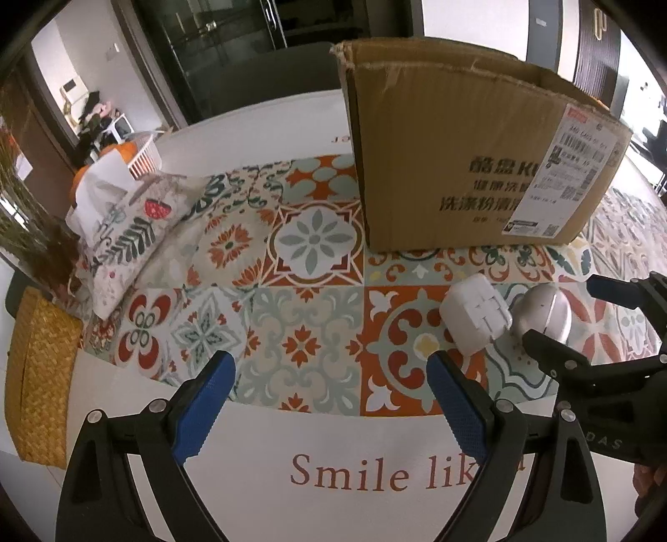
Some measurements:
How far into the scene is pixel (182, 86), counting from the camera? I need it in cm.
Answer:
Maybe 106.8 cm.
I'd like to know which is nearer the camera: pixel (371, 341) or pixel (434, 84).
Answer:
The nearer one is pixel (434, 84).
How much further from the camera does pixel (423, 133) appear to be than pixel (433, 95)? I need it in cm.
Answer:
Approximately 2.2 cm.
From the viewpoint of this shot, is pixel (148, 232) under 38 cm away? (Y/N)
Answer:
Y
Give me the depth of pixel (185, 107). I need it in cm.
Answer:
Estimated at 121.6 cm.
